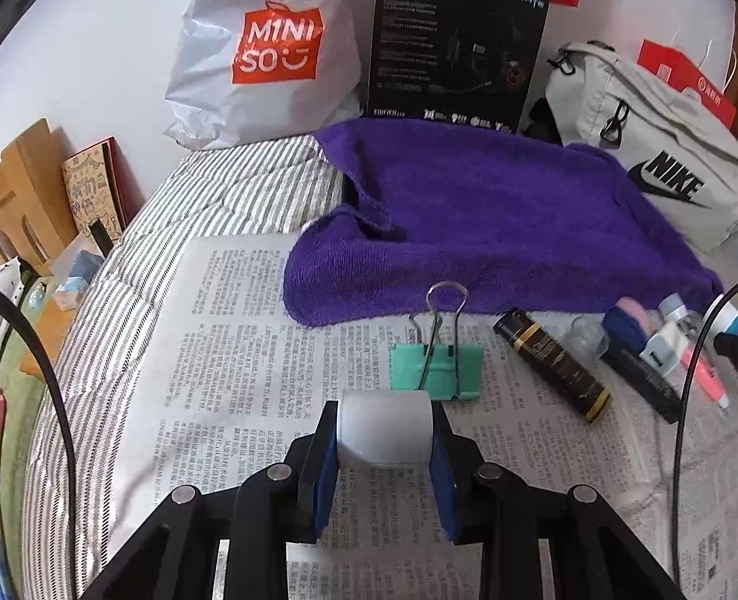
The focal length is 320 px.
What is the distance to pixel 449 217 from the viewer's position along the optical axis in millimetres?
229

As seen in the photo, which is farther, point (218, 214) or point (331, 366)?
point (218, 214)

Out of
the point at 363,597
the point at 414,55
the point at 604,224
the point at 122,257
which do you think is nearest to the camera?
the point at 363,597

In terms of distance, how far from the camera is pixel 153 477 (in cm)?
10.6

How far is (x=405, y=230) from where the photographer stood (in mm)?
215

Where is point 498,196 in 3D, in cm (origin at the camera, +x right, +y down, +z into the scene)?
(11.3, -9.3, 25.7)

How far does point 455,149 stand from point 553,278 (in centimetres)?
19.3

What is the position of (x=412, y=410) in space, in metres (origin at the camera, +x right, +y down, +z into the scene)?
(0.014, 0.034, 0.095)

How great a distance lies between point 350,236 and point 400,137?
185 mm

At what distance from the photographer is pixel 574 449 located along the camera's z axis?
12.1cm

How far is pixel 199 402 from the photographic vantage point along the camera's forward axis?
0.134m

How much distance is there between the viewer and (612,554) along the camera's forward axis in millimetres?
37

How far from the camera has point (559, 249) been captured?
214mm

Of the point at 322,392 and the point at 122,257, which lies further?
the point at 122,257

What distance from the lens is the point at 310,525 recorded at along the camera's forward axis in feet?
0.187

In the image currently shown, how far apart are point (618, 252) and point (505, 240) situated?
125 millimetres

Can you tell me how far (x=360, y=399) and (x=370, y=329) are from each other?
0.071 metres

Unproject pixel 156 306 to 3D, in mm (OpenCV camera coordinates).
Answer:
(-139, 1, 177)

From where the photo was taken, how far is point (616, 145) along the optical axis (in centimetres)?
28.1

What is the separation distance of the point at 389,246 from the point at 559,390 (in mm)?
114

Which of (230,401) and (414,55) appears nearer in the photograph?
(230,401)

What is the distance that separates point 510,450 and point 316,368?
9.9 centimetres

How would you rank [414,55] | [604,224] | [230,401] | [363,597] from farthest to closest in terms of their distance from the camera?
1. [414,55]
2. [604,224]
3. [230,401]
4. [363,597]
